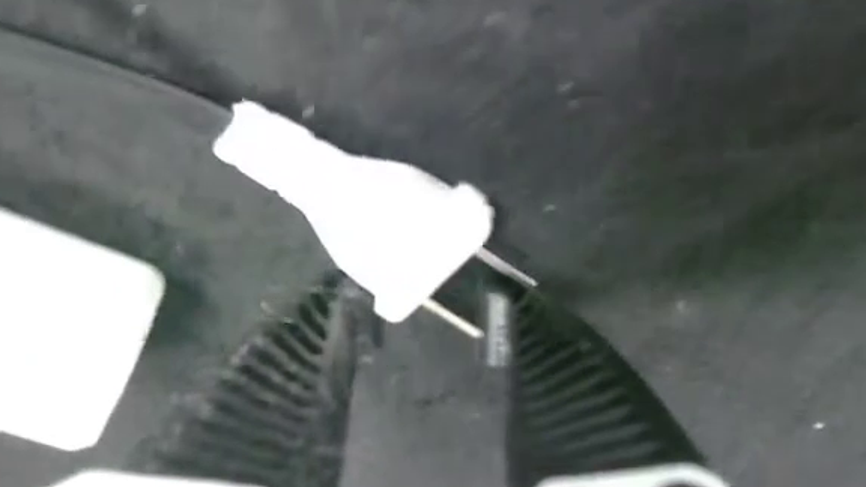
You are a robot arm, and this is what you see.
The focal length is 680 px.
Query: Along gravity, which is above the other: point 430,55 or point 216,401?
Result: Point 216,401 is higher.
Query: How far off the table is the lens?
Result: The camera is at 89 mm.
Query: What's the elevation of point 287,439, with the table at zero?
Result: It's 35 mm up.
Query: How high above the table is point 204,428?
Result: It's 36 mm up.
